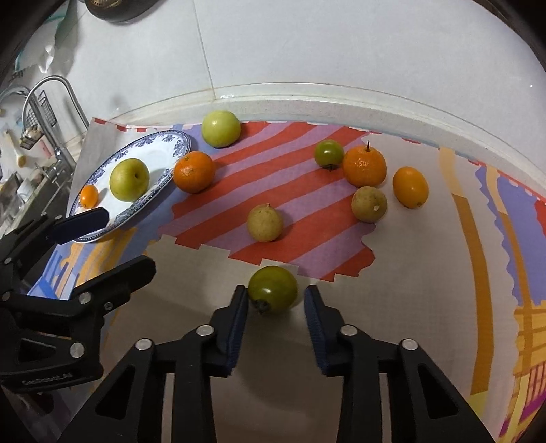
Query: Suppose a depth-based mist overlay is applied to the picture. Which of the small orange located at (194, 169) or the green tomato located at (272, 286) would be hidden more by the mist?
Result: the small orange
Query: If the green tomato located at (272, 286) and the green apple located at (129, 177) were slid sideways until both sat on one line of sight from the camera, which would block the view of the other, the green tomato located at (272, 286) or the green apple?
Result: the green tomato
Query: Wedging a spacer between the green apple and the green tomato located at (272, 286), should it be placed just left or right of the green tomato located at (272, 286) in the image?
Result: left
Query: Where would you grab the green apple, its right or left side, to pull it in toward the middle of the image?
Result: right
